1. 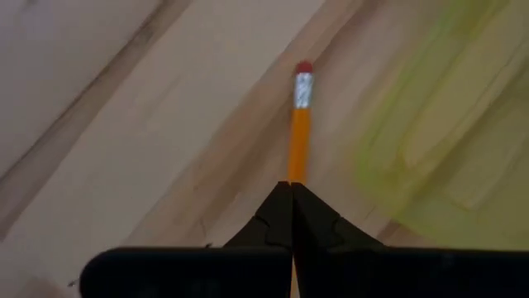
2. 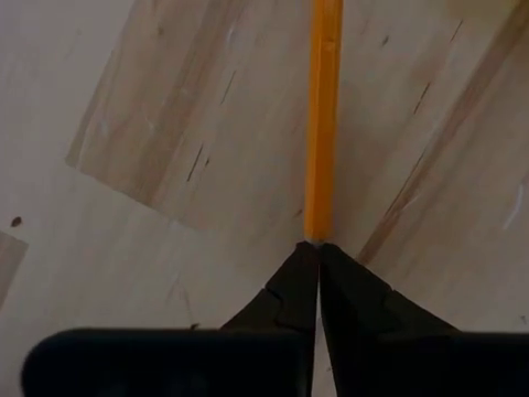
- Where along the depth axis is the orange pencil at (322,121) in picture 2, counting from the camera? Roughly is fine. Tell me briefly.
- Estimated at 10 cm.
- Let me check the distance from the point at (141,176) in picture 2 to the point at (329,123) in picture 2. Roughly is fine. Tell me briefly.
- About 6 cm.
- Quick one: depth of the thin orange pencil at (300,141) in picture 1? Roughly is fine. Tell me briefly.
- Roughly 12 cm.
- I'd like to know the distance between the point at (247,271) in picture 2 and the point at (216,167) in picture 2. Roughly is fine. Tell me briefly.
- 3 cm or so.
